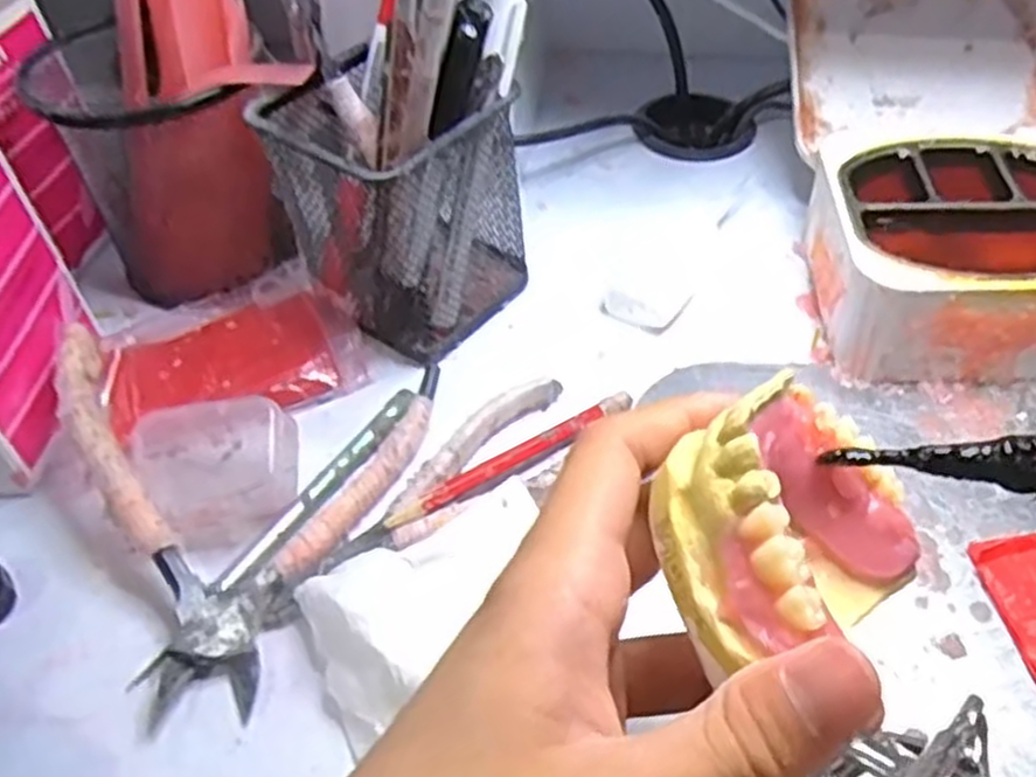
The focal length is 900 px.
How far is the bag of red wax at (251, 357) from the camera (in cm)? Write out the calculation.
Opposite edges: (103, 400), (351, 317)
Real span parallel to the image plane ≈ 10.7 cm
Span in pixels = √((351 - 103)² + (400 - 317)²) = 262 px
Distance from the camera = focal length · real span / span in pixels = 900 · 10.7 / 262 = 36.8 cm
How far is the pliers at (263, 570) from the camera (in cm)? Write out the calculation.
Opposite edges: (68, 324), (245, 724)
Real span parallel to the image plane ≈ 14.8 cm
Span in pixels = √((245 - 68)² + (724 - 324)²) = 437 px
Distance from the camera = focal length · real span / span in pixels = 900 · 14.8 / 437 = 30.5 cm
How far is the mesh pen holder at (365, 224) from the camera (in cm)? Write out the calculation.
Opposite edges: (246, 120), (511, 122)
Real span parallel to the image plane ≈ 10.9 cm
Span in pixels = √((511 - 246)² + (122 - 120)²) = 265 px
Distance from the camera = focal length · real span / span in pixels = 900 · 10.9 / 265 = 37.0 cm
